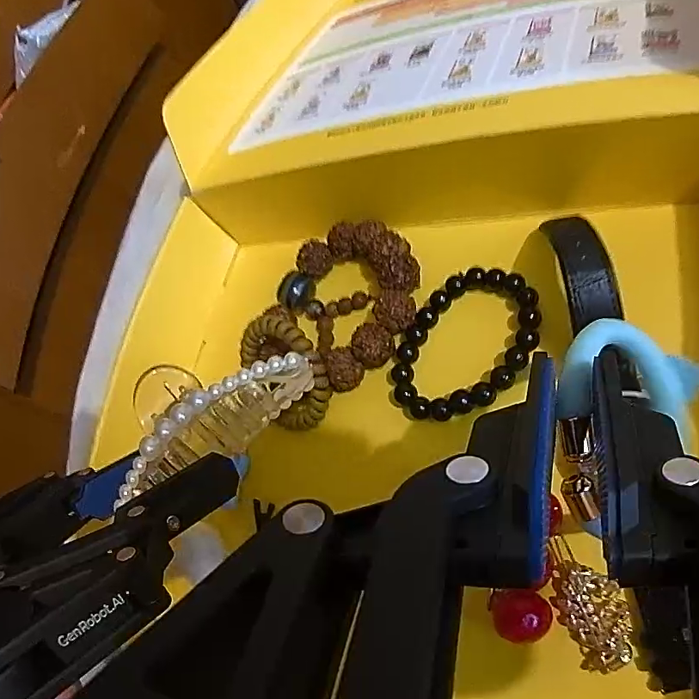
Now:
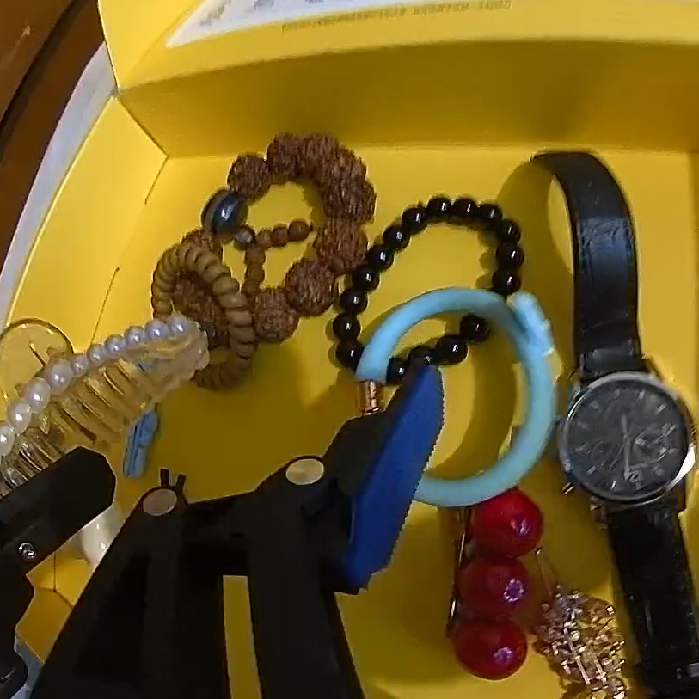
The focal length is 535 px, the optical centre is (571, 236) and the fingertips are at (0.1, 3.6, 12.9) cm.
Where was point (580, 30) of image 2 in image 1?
[563, 119]
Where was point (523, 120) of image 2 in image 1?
[531, 194]
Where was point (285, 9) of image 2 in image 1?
[327, 117]
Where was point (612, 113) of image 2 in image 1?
[603, 180]
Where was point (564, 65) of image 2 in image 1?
[558, 145]
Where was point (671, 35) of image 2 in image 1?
[639, 111]
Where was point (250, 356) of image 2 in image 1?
[326, 401]
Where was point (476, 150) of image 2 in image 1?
[497, 222]
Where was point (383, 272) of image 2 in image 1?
[431, 328]
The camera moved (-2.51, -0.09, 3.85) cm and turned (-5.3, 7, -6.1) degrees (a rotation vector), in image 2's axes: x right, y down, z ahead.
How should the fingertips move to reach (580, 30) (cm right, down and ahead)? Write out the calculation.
Same point in image 1: (563, 119)
Lens distortion: small
With the camera's turn undone = (563, 119) rotated by (5.3, -7, 6.1) degrees = (512, 61)
Disparity in x = 512 − 580 = -68 px
Pixels from centre = 512 − 571 = -59 px
Depth = (focal length × move right − pixels from centre × move ahead) ÷ disparity = (535 × (-2.51) − (-59) × 3.85) ÷ (-68) = (-1342.85 − (-227.15)) ÷ (-68) = -1115.7 ÷ (-68) = 16.4 cm
Right of the camera ≈ 0.3 cm
Down from the camera ≈ -6.6 cm
From the fingertips = (right, down, depth) − fingertips = (0.3, -6.6, 16.4) − (0.1, 3.6, 12.9) = (0.2, -10.2, 3.5) cm
Between the fingers? no
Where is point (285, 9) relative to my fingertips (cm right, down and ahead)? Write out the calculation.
Same point in image 1: (327, 117)
Lens distortion: too large to triangulate
Estimated depth ≈ 19.9 cm
Right of the camera ≈ -12.8 cm
Down from the camera ≈ -10.2 cm
From the fingertips = (right, down, depth) − fingertips = (-12.8, -10.2, 19.9) − (0.1, 3.6, 12.9) = (-12.9, -13.8, 7.0) cm
Between the fingers? no
